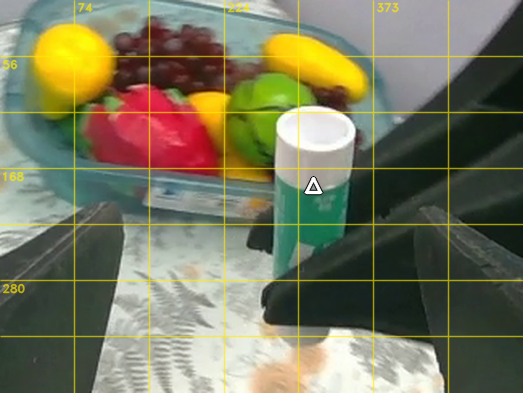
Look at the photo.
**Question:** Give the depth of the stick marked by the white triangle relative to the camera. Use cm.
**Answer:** 15.3 cm

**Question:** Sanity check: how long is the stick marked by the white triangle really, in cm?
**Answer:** 3.8 cm

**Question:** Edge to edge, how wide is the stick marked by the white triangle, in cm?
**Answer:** 1.8 cm

